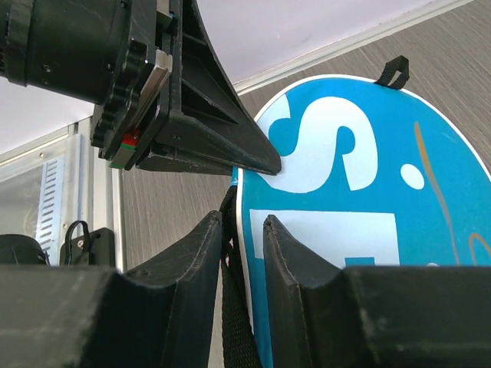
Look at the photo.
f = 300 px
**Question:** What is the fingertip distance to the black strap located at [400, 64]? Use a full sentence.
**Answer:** From the fingertips, the distance to the black strap located at [400, 64] comes to 18.3 centimeters.

